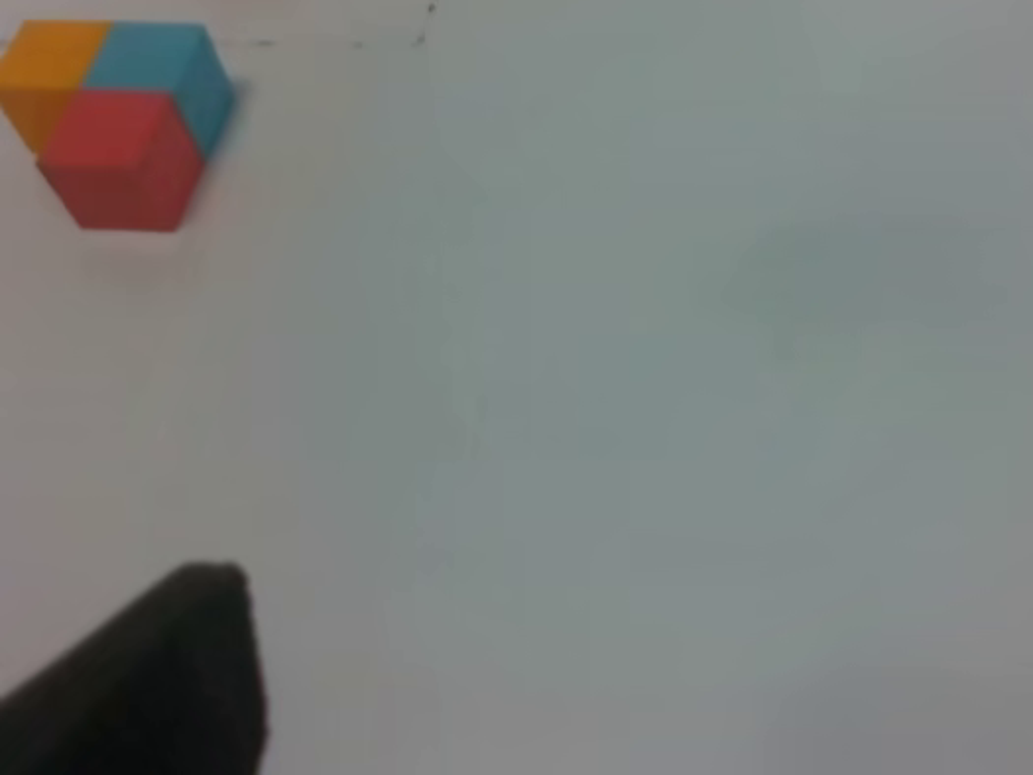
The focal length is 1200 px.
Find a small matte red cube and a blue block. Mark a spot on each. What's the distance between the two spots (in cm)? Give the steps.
Small matte red cube: at (121, 160), depth ≈ 43.4 cm
Blue block: at (168, 58), depth ≈ 46.7 cm
Difference in the image plane ≈ 4.4 cm
Depth difference = 46.7 − 43.4 = 3.3 cm
Straight-line distance = √(difference in the image plane² + depth difference²) = √(4.4² + 3.3²) = 5.5 cm
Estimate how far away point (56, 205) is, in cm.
46.8
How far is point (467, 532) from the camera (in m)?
0.378
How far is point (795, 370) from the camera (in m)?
0.415
